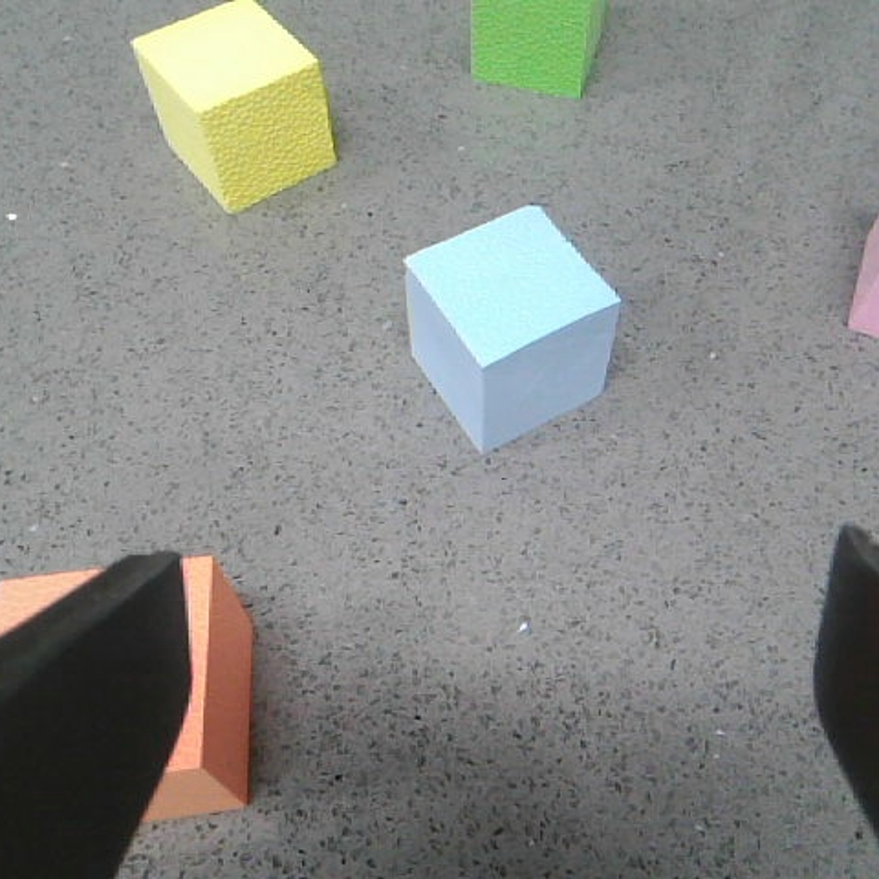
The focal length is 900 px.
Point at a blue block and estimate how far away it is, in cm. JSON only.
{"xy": [511, 319], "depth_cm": 32.0}
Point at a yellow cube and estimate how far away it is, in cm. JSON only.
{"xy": [235, 86], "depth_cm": 38.6}
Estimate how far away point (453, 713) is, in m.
0.302
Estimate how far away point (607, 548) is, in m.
0.336
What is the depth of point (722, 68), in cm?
49.9
